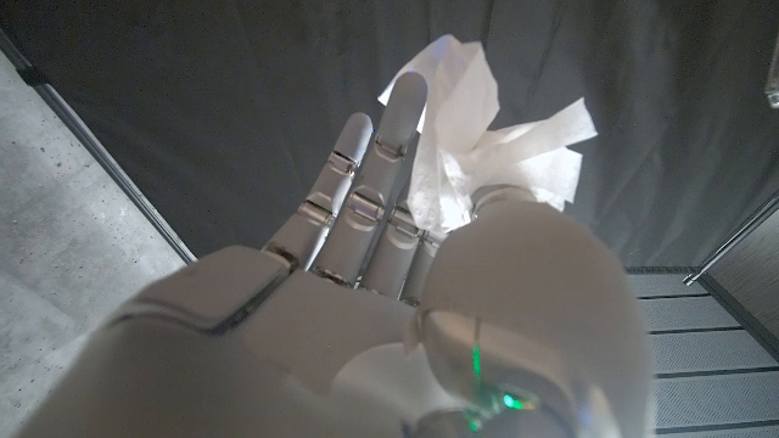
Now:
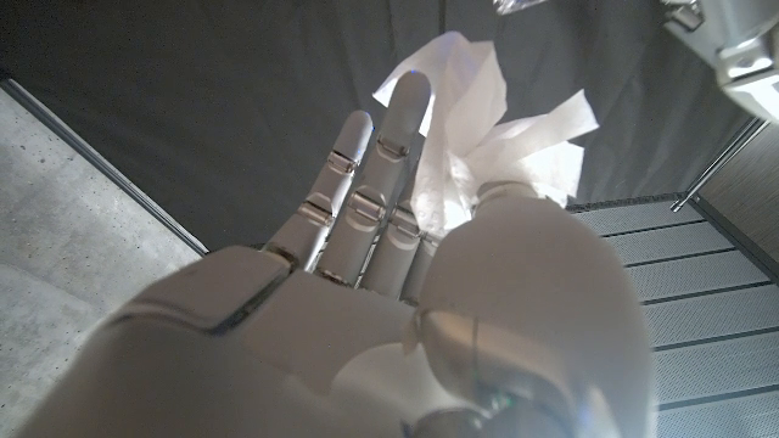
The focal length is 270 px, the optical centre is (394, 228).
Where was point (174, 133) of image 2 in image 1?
[197, 152]
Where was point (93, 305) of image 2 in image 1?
[75, 321]
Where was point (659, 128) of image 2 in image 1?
[676, 202]
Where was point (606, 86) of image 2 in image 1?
[627, 157]
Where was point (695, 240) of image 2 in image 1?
[704, 314]
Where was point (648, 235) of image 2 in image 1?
[653, 303]
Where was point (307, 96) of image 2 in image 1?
[336, 133]
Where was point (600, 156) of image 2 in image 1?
[617, 222]
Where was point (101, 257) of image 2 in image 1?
[95, 268]
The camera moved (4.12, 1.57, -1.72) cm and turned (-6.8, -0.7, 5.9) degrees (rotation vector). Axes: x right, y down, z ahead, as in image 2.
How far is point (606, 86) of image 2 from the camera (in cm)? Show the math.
In image 1: (627, 157)
Lens distortion: small, but non-square pixels can throw off triangulation
Depth ≈ 54.6 cm
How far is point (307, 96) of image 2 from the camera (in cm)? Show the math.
In image 1: (336, 133)
Lens distortion: small, but non-square pixels can throw off triangulation
Depth ≈ 53.1 cm
